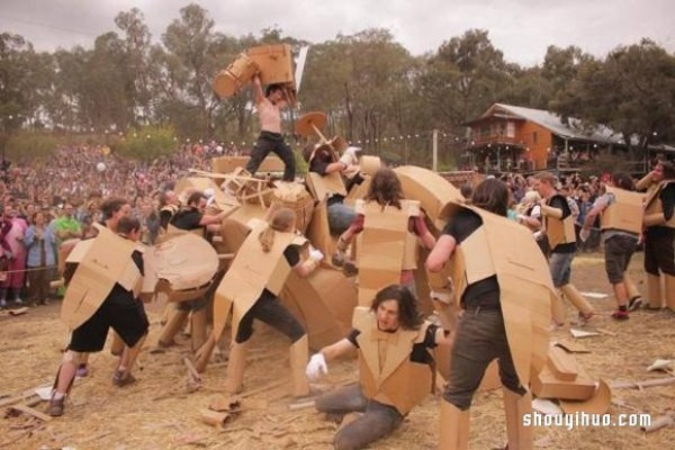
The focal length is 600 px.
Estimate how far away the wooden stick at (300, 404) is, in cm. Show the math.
Endpoints: (288, 407), (314, 402)
True size ≈ 22.5 cm
Size in the image = √((314 − 288)² + (407 − 402)²) = 26 px
Distance = focal length × true size ÷ size in the image = 600 × 22.5 ÷ 26 = 519.2 cm
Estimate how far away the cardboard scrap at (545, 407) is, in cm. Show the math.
Endpoints: (531, 404), (561, 410)
True size ≈ 24.4 cm
Size in the image = √((561 − 531)² + (410 − 404)²) = 31 px
Distance = focal length × true size ÷ size in the image = 600 × 24.4 ÷ 31 = 472.3 cm
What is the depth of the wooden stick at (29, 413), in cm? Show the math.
Endpoints: (12, 406), (52, 419)
True size ≈ 36.3 cm
Size in the image = √((52 − 12)² + (419 − 406)²) = 42 px
Distance = focal length × true size ÷ size in the image = 600 × 36.3 ÷ 42 = 518.6 cm
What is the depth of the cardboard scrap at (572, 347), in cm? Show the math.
Endpoints: (554, 340), (589, 353)
True size ≈ 39.7 cm
Size in the image = √((589 − 554)² + (353 − 340)²) = 37 px
Distance = focal length × true size ÷ size in the image = 600 × 39.7 ÷ 37 = 643.8 cm
